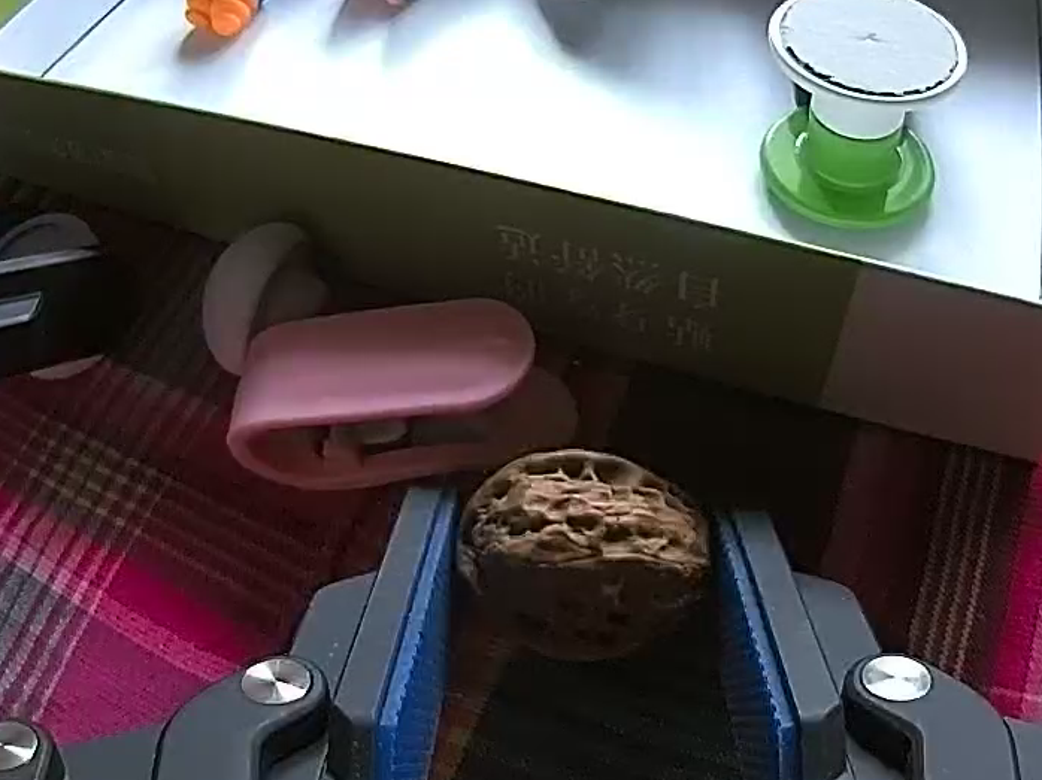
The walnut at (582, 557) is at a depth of 10.2 cm.
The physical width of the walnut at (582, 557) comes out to 2.9 cm.
